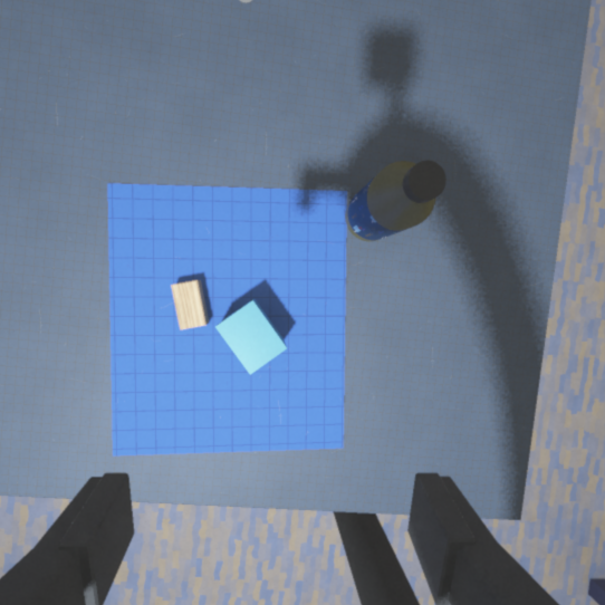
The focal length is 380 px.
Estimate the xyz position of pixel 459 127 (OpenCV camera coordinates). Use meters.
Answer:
(0.189, -0.211, 0.462)

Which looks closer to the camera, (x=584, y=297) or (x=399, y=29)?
(x=399, y=29)

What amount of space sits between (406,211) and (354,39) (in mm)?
259

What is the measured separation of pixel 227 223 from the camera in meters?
0.438

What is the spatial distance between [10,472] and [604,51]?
2.118 m

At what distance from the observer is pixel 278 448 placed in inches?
18.01

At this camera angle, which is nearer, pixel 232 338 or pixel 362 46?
pixel 232 338

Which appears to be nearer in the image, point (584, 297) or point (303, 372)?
point (303, 372)

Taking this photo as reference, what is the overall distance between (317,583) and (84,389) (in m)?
1.427

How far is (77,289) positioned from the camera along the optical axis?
1.401 feet

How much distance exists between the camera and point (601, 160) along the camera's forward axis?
1468 mm

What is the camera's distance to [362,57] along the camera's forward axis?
44.6 centimetres

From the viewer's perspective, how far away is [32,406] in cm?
42.9

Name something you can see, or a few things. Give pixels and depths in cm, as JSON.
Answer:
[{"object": "bottle", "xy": [395, 200], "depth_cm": 32.0}, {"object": "block", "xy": [251, 336], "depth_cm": 39.1}]

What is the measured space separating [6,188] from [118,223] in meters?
0.124

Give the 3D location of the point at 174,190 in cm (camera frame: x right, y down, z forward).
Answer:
(-14.4, -12.7, 43.0)

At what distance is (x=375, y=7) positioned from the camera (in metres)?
0.444

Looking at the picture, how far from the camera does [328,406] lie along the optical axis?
46.1 cm
